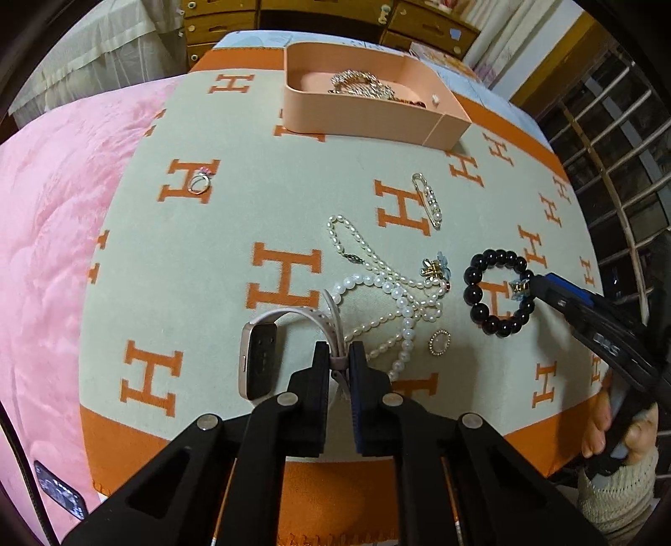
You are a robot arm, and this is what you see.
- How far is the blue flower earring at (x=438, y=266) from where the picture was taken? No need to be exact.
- 18 centimetres
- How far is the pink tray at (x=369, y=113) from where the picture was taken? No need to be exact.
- 18 centimetres
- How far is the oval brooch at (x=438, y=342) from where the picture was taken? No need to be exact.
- 17 centimetres
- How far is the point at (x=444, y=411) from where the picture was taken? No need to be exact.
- 16 centimetres
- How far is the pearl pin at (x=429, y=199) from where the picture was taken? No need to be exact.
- 20 centimetres
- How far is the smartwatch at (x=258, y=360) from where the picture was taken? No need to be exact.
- 14 centimetres
